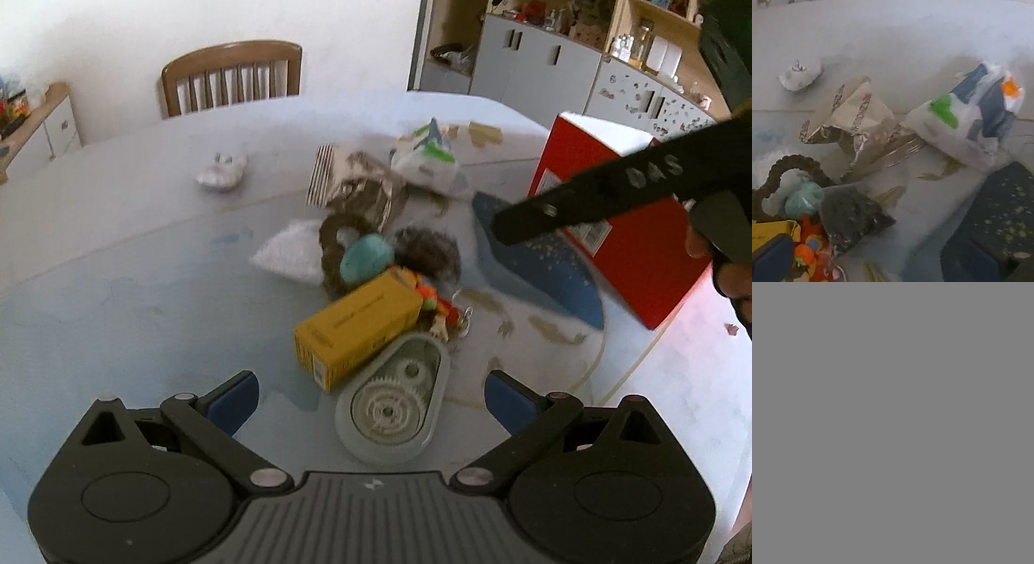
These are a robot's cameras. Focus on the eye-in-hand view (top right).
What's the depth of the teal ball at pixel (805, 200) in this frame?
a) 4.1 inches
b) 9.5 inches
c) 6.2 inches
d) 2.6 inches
b)
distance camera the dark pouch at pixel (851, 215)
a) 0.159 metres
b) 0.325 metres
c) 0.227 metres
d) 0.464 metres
c)
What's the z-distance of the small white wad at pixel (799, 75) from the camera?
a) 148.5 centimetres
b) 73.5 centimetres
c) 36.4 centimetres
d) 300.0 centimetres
c)
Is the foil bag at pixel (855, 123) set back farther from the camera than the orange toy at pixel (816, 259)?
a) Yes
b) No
a)
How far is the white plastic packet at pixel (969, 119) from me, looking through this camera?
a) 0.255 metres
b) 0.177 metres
a)
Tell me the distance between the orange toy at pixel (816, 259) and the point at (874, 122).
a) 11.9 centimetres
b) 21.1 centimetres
a)
